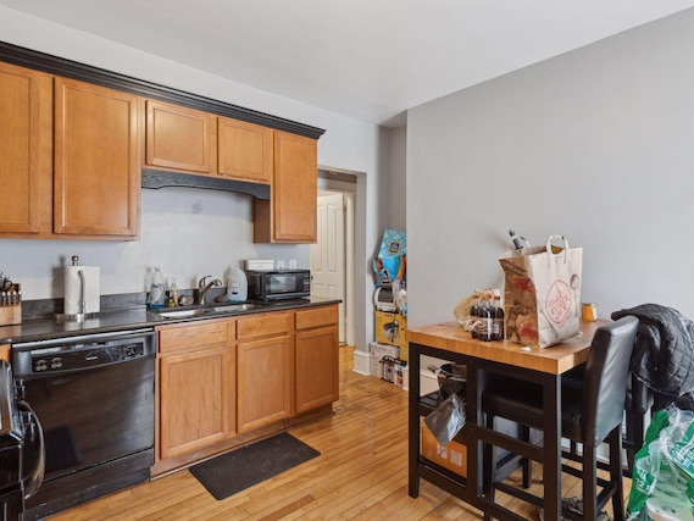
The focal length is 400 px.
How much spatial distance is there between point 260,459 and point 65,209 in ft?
6.39

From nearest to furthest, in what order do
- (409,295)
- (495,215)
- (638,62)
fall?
1. (638,62)
2. (495,215)
3. (409,295)

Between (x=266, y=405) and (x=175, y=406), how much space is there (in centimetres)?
66

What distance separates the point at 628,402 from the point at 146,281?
308 centimetres

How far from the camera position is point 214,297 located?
321cm

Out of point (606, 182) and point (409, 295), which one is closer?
point (606, 182)

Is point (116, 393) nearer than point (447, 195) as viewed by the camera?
Yes

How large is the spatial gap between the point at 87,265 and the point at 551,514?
9.66ft

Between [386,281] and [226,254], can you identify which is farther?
[386,281]

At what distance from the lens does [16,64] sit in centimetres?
213

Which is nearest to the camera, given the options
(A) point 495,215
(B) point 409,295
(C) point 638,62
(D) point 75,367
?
(D) point 75,367

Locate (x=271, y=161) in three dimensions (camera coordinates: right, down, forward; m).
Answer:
(-0.61, -0.80, 3.20)

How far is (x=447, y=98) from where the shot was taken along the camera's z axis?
351cm

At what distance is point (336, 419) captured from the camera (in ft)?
10.6

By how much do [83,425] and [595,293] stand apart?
10.3 feet

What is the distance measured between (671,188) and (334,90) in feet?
8.33

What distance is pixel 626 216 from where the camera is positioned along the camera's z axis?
2.49 meters

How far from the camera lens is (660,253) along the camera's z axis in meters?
2.36

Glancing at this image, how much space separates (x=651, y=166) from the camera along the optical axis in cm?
239

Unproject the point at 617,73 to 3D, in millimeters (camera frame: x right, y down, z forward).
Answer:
(1737, -1197, 2529)

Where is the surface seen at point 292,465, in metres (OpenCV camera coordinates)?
(-0.35, 1.31, 2.53)

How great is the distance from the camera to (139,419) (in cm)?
228

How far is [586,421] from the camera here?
1.62m
